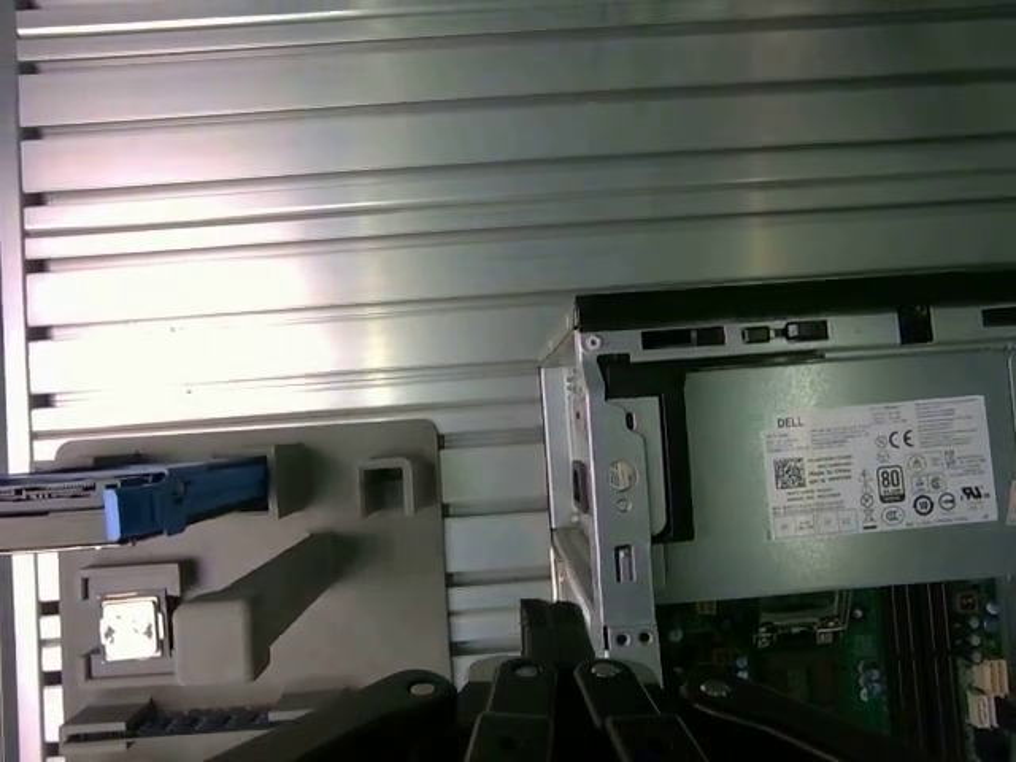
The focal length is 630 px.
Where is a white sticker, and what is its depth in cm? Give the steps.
Location: (858, 477)
Endpoints: (767, 476), (992, 458)
Span in pixels = √((992 - 767)² + (476 - 458)²) = 226 px
Physical span ≈ 7.7 cm
Distance from the camera = focal length × physical span / span in pixels = 630 × 7.7 / 226 = 21.5 cm
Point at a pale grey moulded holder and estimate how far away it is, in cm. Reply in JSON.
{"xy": [238, 619], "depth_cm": 21.6}
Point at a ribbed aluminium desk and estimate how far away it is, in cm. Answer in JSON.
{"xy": [477, 191], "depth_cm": 37.2}
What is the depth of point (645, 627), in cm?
19.0
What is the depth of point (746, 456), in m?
0.208
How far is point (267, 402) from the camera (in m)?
0.364
